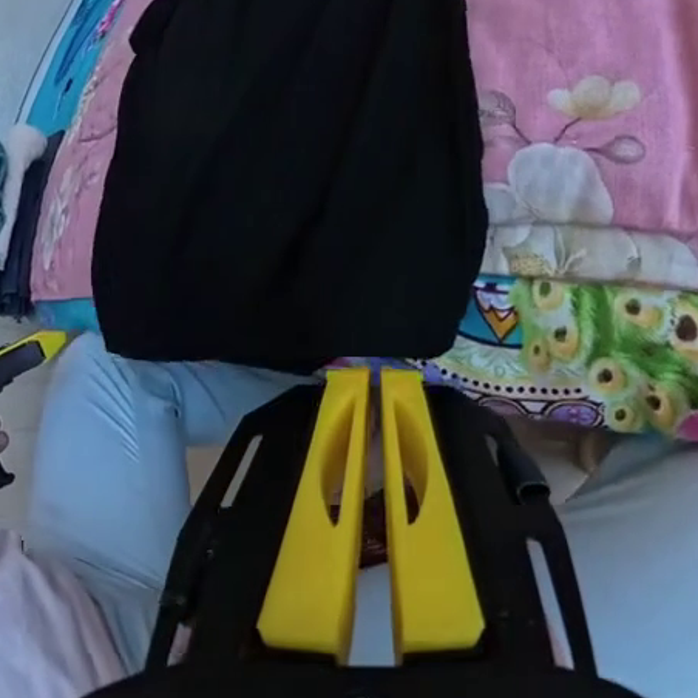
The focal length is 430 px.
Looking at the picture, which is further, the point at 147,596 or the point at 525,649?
the point at 147,596

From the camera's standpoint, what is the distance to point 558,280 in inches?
7.30

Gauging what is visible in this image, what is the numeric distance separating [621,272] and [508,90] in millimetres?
104

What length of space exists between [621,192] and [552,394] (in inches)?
4.00

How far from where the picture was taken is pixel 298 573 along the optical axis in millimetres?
65

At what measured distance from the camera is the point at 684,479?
15.4 cm

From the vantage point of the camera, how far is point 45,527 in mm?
328

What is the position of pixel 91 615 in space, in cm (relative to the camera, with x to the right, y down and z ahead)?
(-15.4, 15.5, 20.1)

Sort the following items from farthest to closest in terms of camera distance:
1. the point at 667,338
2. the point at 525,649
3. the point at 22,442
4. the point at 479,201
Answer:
the point at 22,442 → the point at 479,201 → the point at 667,338 → the point at 525,649

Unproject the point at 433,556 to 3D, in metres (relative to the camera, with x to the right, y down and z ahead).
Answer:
(0.014, 0.035, 0.067)

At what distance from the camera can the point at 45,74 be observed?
956mm

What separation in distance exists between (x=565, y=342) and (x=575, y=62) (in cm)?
13.6

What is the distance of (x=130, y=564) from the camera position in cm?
31.4

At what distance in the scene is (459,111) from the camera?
19.4 cm

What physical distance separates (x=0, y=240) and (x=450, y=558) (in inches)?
33.97

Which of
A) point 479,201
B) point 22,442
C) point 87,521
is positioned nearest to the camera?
point 479,201

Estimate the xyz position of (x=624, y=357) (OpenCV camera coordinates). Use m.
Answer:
(0.121, 0.003, 0.168)

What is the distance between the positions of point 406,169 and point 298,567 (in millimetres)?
200

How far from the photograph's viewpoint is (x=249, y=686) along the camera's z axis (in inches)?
1.76

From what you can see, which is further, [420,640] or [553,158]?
[553,158]

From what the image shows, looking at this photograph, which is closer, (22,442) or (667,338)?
(667,338)

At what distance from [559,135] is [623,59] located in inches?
2.09

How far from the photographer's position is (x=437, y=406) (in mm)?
102
